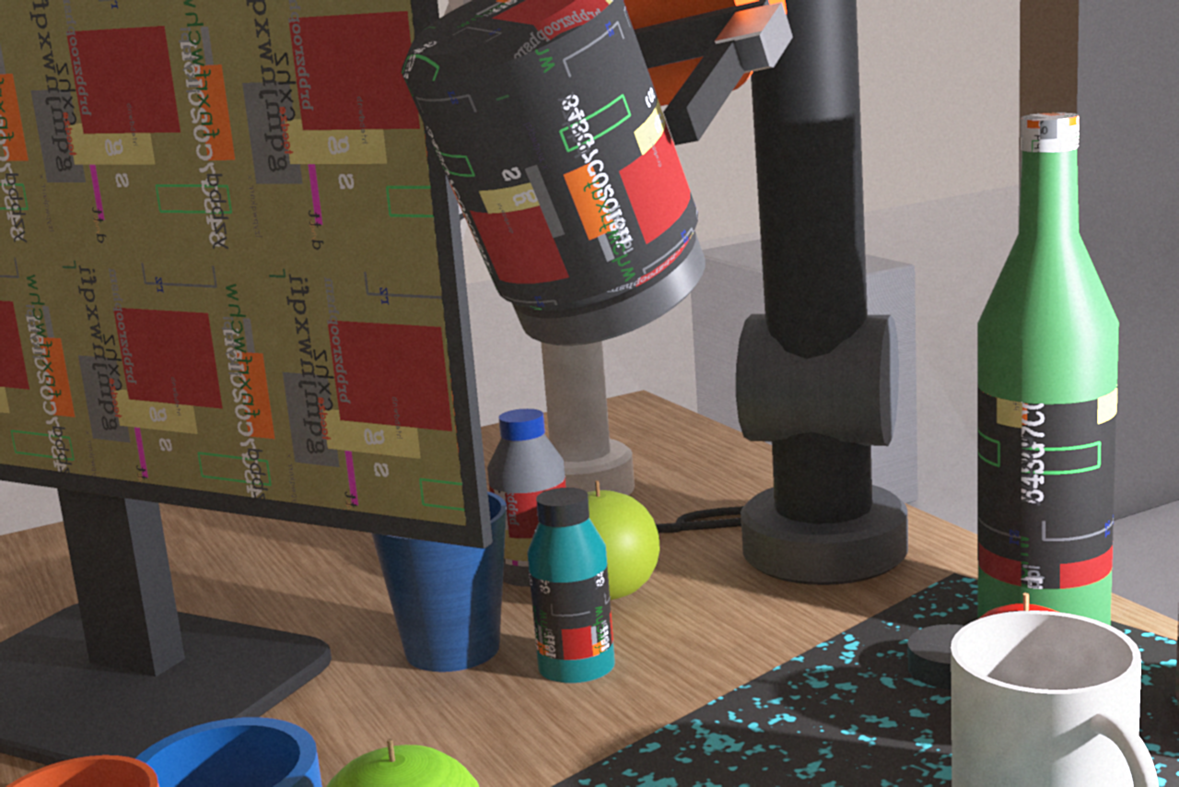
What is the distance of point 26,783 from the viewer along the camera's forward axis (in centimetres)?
61.5

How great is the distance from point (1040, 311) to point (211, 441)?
17.82 inches

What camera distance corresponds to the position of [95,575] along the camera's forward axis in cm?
89.2

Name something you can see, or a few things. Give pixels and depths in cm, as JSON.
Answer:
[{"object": "cup", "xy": [447, 596], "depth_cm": 87.0}, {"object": "bottle", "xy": [569, 590], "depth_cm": 84.9}]

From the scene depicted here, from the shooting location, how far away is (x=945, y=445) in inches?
135.05

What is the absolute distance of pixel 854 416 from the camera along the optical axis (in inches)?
37.04

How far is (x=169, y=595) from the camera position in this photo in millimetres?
898

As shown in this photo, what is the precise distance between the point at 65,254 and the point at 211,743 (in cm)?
27.6

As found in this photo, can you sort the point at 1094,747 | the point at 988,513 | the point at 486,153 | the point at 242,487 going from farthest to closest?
the point at 988,513 > the point at 242,487 > the point at 1094,747 > the point at 486,153

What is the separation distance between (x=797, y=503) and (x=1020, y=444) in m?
0.190

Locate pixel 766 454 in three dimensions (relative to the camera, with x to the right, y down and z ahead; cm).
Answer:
(14.5, 5.0, 122.2)

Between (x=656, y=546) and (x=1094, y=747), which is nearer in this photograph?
(x=1094, y=747)

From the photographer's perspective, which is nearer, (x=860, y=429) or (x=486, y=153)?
(x=486, y=153)

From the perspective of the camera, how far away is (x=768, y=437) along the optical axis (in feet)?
3.206

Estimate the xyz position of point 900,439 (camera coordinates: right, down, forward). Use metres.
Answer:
(0.637, 0.093, 3.051)

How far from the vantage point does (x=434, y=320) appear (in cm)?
70.6

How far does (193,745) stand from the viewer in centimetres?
74.2

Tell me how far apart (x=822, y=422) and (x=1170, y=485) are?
2.277 meters
